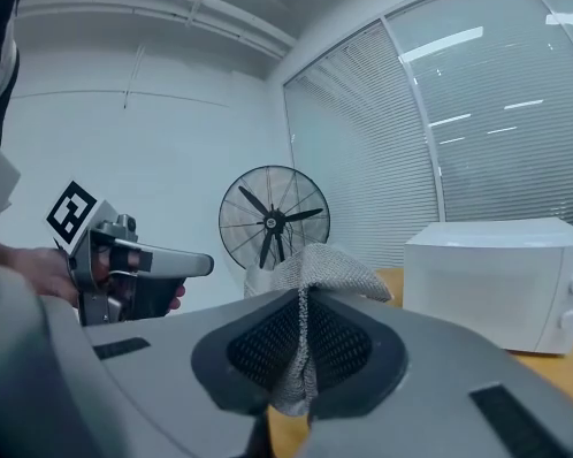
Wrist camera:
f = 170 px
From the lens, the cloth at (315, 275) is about 0.107 metres away.
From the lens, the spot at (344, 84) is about 0.927 metres away.
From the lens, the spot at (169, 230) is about 1.106 metres away.
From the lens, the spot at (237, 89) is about 1.338 metres away.
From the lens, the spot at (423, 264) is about 0.332 metres away.
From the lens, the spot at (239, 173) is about 1.386 metres away.
